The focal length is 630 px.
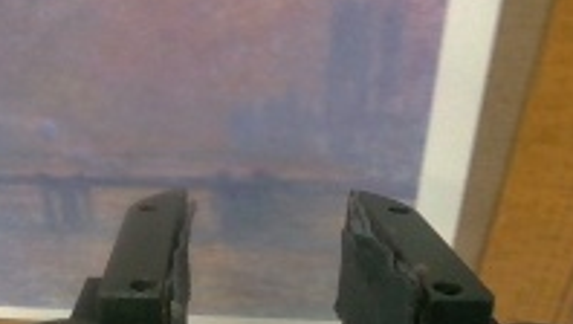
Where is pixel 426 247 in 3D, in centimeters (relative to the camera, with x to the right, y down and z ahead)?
(1.8, 1.2, 8.6)

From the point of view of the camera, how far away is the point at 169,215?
0.093m

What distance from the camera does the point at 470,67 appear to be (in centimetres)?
11.8

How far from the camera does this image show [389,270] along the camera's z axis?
8.5 centimetres

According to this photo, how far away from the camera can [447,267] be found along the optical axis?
8.1 centimetres

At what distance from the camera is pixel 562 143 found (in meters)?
0.144

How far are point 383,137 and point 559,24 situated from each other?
4.4 centimetres

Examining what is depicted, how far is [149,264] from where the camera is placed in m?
0.077

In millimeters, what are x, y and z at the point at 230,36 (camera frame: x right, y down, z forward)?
(-10, -21, 106)

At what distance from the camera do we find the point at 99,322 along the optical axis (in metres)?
0.070

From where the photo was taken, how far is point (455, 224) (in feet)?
0.472

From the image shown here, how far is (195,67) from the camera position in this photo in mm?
110

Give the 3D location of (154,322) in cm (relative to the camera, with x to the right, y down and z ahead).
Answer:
(-1.5, 1.8, 6.9)

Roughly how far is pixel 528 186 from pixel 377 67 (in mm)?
56
